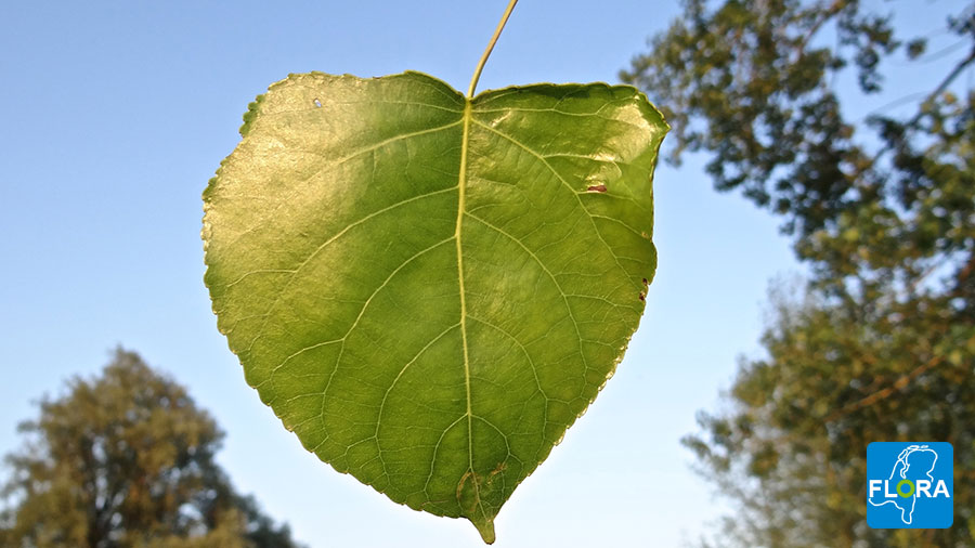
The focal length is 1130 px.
Prompt: is the green leaf at column 434, row 271 thinner than 12 cm across
Reply YES or NO.
Response: YES.

